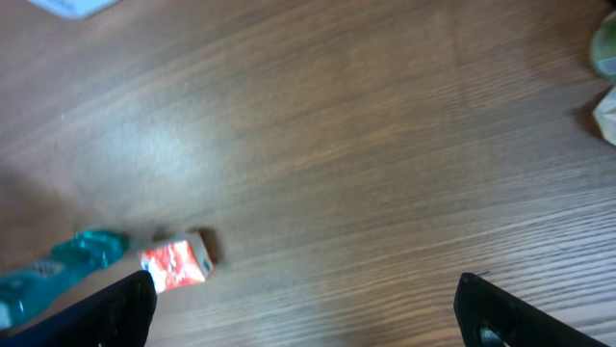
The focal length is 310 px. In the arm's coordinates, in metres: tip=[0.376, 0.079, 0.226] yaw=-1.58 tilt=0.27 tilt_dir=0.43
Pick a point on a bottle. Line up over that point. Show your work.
Bottle: pixel (33, 285)
Where the gripper would land: (333, 165)
Error right in the picture ≈ -0.278 m
Error up in the picture ≈ -0.109 m
Picture right, in the arm's axes = (cos(yaw), sin(yaw)) = (cos(-1.58), sin(-1.58)) = (-0.009, -1.000)
Picture up, in the arm's axes = (-sin(yaw), cos(yaw)) = (1.000, -0.009)
Move = error right × picture right + error up × picture up = -0.278 × (-0.009, -1.000) + (-0.109) × (1.000, -0.009) = (-0.106, 0.279) m
New position = tip + move = (0.376, 0.079) + (-0.106, 0.279) = (0.270, 0.358) m
Length of the move = √((-0.106)² + 0.279²) = 0.298 m
Already lined up (within 0.02 m)? 0.298 ≥ 0.02, so no
